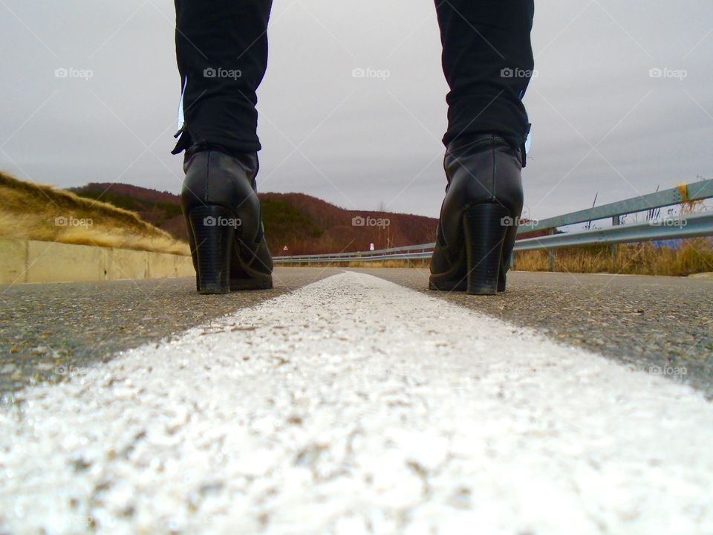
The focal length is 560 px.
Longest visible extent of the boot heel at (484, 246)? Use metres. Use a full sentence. The object referred to as the boot heel at (484, 246) is roughly 0.094 m long.
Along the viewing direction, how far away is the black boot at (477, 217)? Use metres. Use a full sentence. The scene depth at the black boot at (477, 217) is 0.573 m.
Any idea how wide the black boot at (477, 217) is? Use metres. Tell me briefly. The black boot at (477, 217) has a width of 0.080 m.
